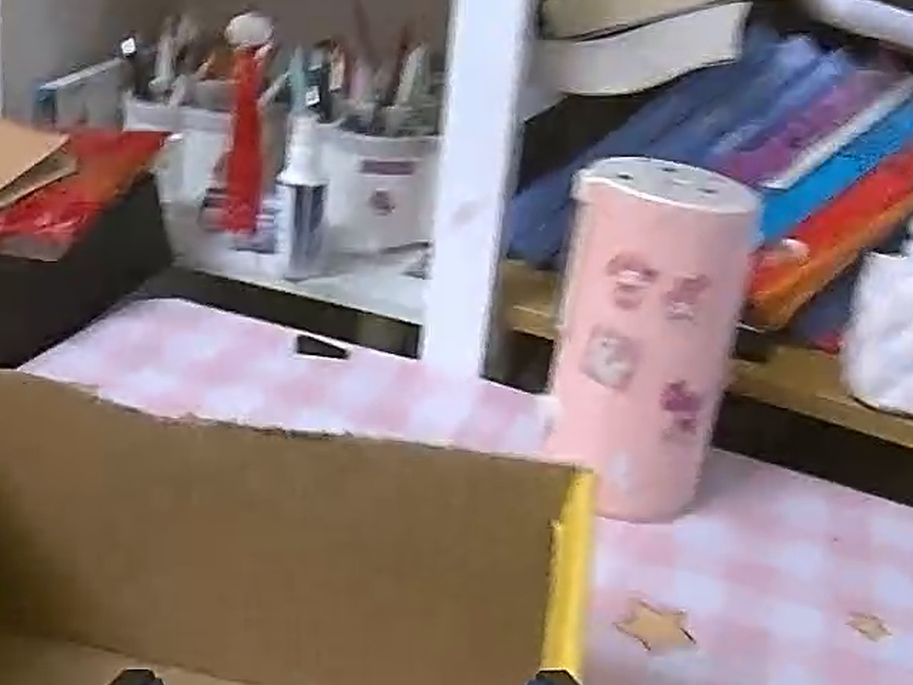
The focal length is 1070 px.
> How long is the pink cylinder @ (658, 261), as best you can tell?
I'd say 17.6 centimetres.
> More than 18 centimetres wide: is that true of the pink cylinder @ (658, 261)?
Nope
